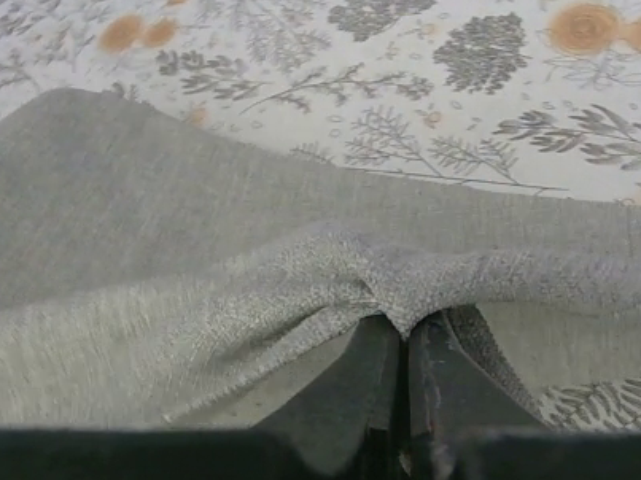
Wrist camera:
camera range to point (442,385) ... 0.092 metres.
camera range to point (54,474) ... 0.035 metres.
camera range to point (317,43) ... 0.463 metres.
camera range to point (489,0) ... 0.419 metres.
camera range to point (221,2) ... 0.527 metres.
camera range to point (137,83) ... 0.518 metres.
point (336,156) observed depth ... 0.408 metres.
